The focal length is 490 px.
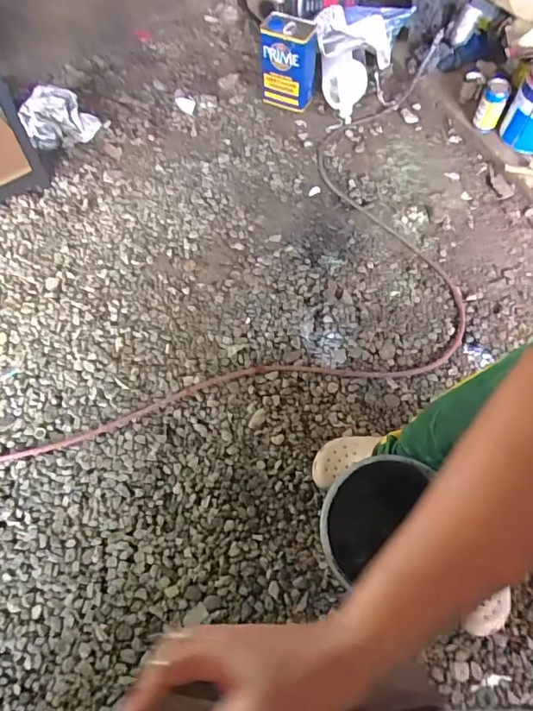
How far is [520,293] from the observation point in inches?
55.15

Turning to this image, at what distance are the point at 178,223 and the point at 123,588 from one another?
3.351ft

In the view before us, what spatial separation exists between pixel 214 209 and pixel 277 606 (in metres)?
1.136

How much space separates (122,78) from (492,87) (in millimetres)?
1328

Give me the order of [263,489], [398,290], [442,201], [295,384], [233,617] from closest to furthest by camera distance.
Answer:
[233,617], [263,489], [295,384], [398,290], [442,201]

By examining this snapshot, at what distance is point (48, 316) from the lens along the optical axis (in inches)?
53.96

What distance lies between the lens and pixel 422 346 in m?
1.310

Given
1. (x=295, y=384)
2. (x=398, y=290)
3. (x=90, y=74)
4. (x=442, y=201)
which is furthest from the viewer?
(x=90, y=74)

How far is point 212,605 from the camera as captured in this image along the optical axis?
1.047m

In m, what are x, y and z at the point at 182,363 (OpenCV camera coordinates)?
(-0.223, 0.022, 1.296)

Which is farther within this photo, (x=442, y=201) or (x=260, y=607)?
(x=442, y=201)

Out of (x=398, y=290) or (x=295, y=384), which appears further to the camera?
(x=398, y=290)

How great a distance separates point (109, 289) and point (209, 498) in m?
0.673

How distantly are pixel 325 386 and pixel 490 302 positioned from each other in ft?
1.793

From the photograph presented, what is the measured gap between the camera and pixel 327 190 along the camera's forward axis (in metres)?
1.580

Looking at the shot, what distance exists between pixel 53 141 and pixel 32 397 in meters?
0.903

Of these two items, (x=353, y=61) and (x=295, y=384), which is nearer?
(x=295, y=384)

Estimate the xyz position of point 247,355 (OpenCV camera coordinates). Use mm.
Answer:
(-52, -1, 1300)

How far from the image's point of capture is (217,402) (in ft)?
4.101

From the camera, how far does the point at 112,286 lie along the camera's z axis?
1.423 m

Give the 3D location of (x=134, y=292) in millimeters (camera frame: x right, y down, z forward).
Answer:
(-381, -180, 1408)

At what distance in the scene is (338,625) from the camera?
299mm

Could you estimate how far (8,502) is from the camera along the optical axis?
114.0 cm
